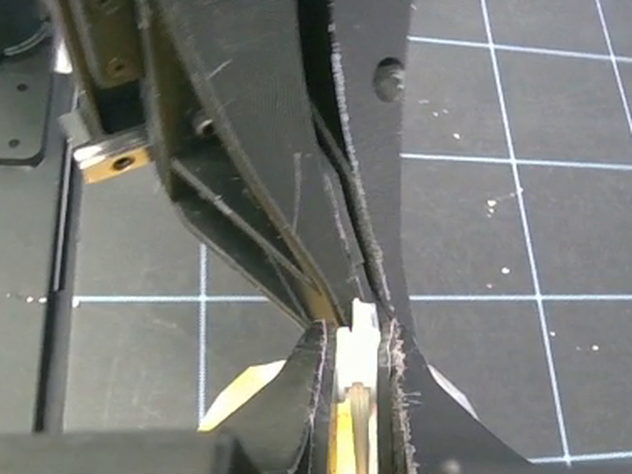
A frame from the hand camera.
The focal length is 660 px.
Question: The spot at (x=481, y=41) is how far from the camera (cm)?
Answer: 50.8 cm

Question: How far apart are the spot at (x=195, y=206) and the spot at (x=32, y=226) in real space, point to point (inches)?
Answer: 9.7 in

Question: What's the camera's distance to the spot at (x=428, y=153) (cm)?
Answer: 45.7 cm

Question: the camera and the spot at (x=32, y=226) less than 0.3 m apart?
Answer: no

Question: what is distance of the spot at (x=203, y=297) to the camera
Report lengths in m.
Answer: 0.392 m

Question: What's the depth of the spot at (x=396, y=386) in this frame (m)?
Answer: 0.103 m

